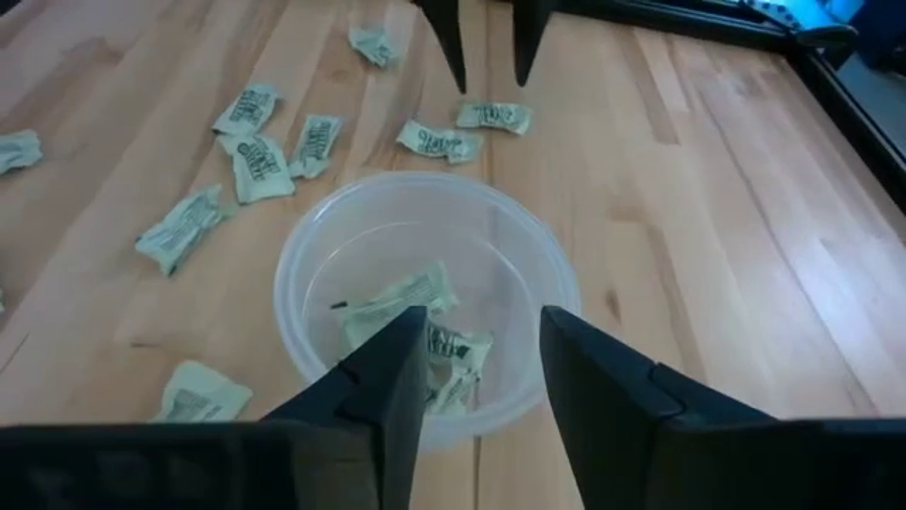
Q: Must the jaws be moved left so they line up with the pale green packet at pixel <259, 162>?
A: Yep.
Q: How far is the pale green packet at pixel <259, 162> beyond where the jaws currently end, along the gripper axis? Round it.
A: ~19 cm.
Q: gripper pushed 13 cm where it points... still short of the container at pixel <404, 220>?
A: Nope.
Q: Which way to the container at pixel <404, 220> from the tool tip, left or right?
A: Left.
